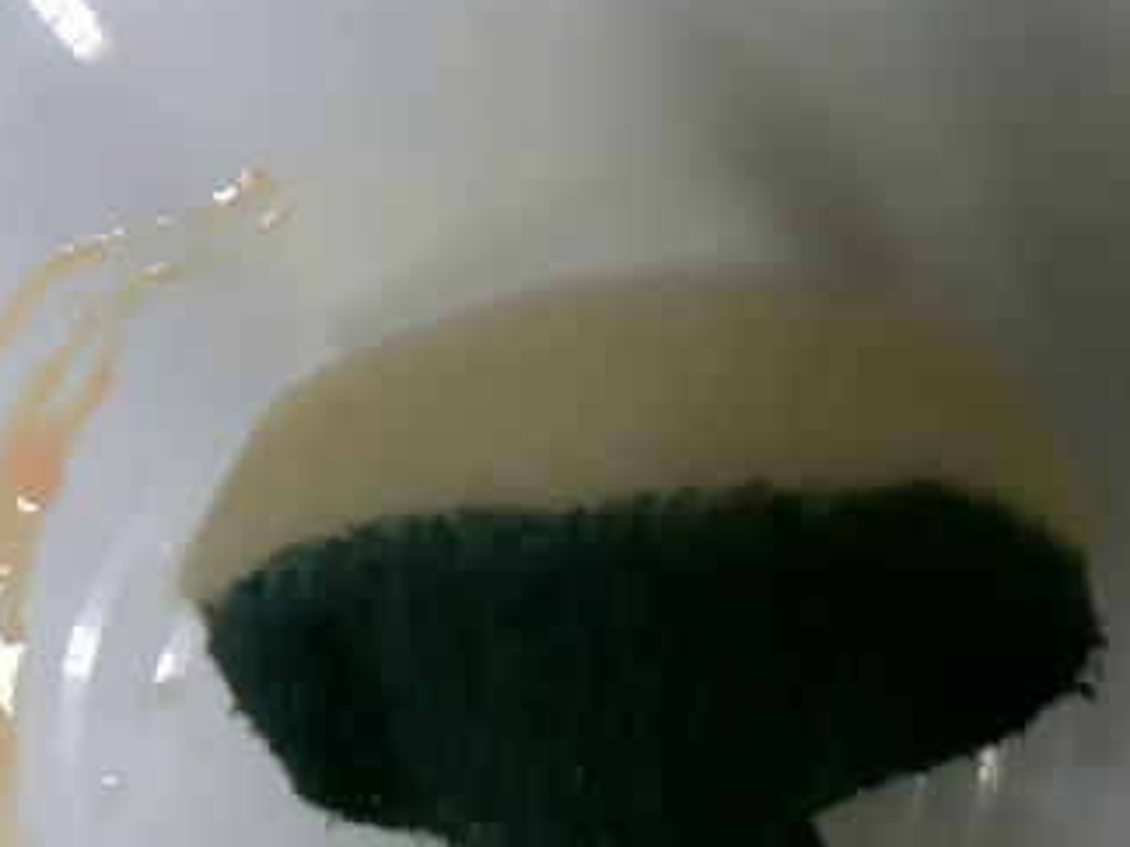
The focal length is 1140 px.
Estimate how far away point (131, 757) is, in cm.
9.5
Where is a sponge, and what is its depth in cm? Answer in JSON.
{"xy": [578, 743], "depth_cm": 7.1}
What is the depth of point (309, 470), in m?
0.087
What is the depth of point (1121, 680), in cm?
9.9
